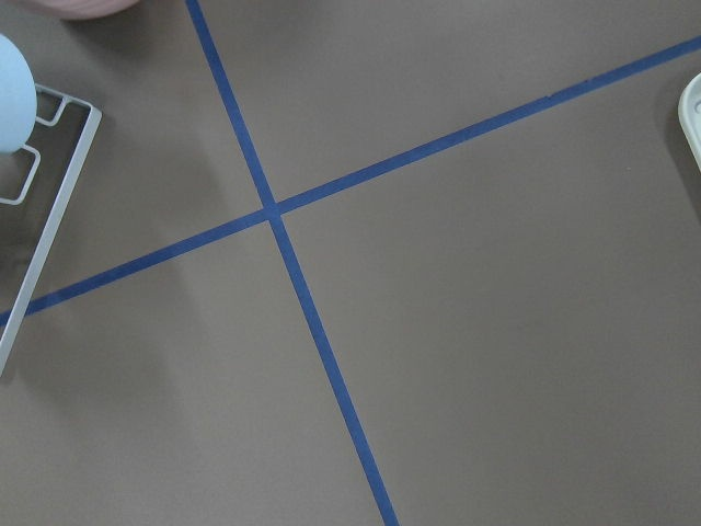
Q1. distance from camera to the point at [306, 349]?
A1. 15.4 in.

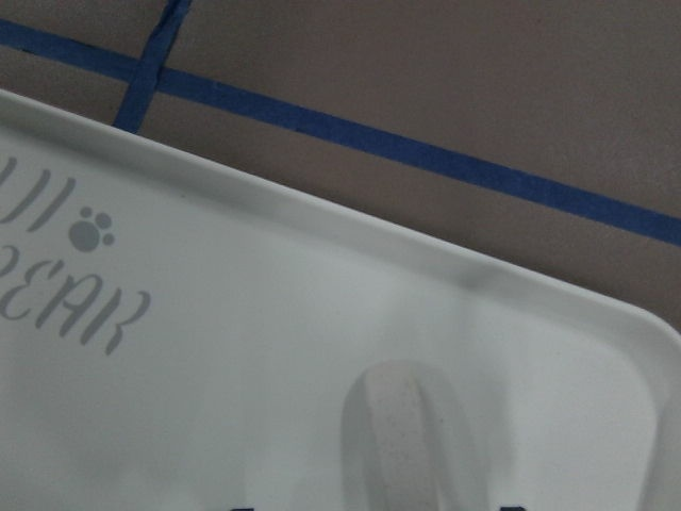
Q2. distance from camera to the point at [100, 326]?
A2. 6.6 in.

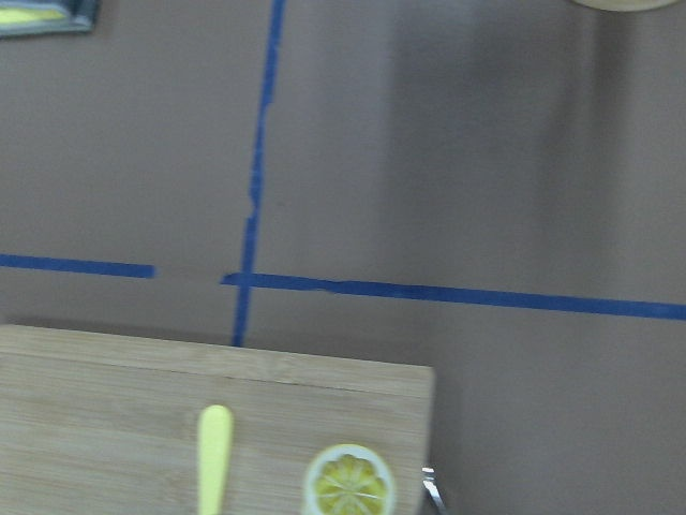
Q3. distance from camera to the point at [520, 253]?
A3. 13.1 in.

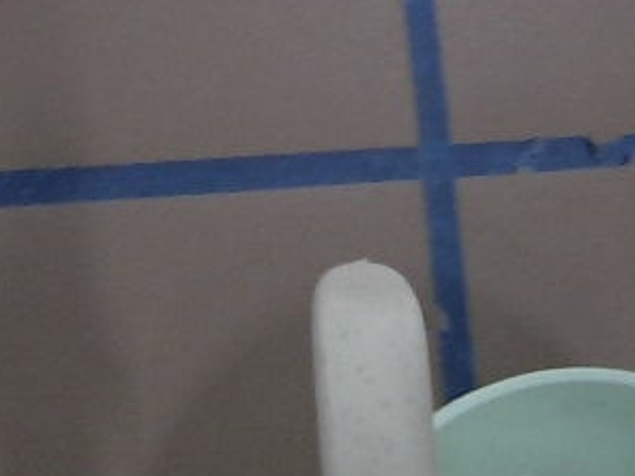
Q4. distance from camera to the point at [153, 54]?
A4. 11.4 in.

